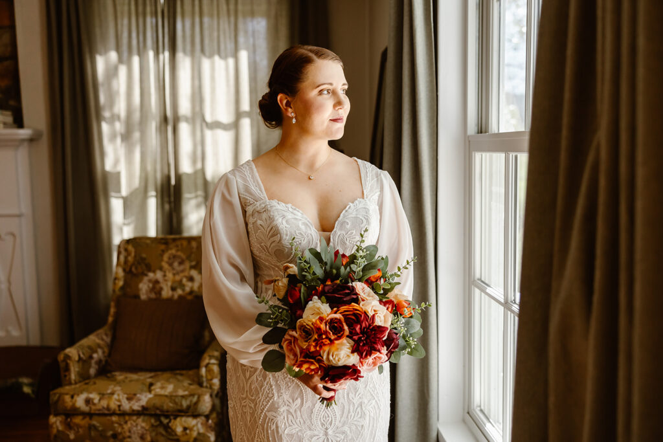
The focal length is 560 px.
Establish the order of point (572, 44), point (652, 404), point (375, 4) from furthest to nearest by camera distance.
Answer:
1. point (375, 4)
2. point (572, 44)
3. point (652, 404)

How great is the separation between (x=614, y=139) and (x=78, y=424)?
2.82 m

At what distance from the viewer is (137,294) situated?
3.35 meters

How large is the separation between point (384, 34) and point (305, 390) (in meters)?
2.33

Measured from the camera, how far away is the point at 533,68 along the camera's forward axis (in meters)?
1.51

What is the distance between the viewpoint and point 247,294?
161 cm

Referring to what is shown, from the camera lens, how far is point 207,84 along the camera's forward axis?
12.3ft

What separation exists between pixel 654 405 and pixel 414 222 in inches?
60.5

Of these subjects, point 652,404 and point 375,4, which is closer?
point 652,404

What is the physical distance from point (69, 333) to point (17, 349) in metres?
0.33

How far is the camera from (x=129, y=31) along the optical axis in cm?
369

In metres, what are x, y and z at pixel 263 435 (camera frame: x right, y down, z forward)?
(-0.19, 0.62, 1.60)

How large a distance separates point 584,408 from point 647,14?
1.60ft

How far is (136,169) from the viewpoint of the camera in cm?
379

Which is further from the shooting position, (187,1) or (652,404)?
(187,1)

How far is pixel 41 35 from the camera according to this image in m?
3.78

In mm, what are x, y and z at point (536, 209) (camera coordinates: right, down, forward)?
(292, -16, 792)

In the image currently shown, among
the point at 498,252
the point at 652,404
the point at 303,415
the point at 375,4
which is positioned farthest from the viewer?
the point at 375,4

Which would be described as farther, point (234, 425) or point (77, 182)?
point (77, 182)

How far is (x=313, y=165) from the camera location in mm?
1760

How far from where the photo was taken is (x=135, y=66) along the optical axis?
12.2ft

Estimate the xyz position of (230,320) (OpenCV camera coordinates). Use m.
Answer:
(-0.29, 0.29, 1.62)

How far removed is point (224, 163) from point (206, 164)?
0.13 meters
